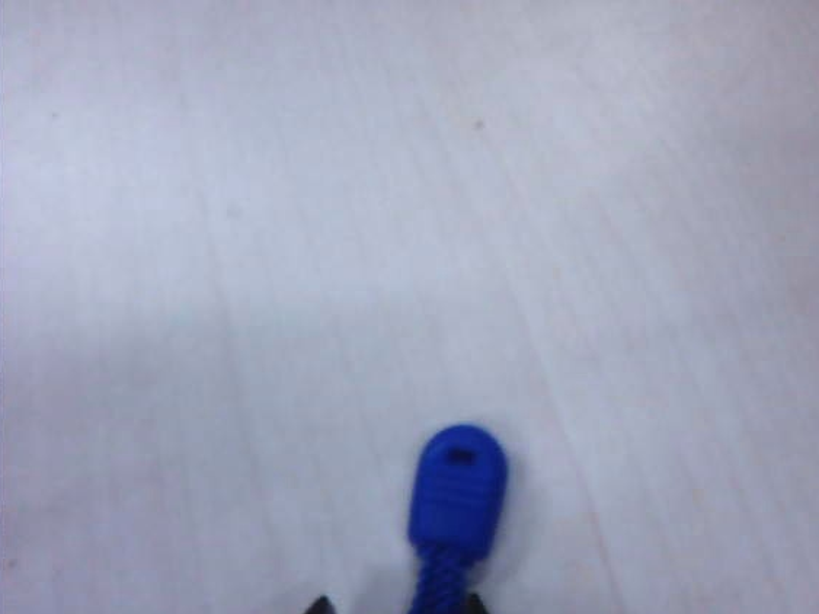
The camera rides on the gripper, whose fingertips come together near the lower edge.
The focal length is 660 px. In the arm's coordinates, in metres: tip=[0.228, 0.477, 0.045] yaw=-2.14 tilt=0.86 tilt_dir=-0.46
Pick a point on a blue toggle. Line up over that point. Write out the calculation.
Blue toggle: at (457, 488)
Spot straight below the gripper: (413, 602)
Gap right in the image ≈ 0.007 m
Gap up in the image ≈ 0.017 m
Image right, in the arm's axes = (cos(yaw), sin(yaw)) = (cos(-2.14), sin(-2.14)) = (-0.539, -0.842)
Image up, in the arm's axes = (-sin(yaw), cos(yaw)) = (0.842, -0.539)
Move = gap right × image right + gap up × image up = 0.007 × (-0.539, -0.842) + 0.017 × (0.842, -0.539) = (0.011, -0.015) m
Target = tip + move = (0.228, 0.477) + (0.011, -0.015) = (0.239, 0.462) m
Length of the move = √(0.011² + (-0.015)²) = 0.019 m
Lined up before the move (within 0.02 m)? 0.019 < 0.02, so yes
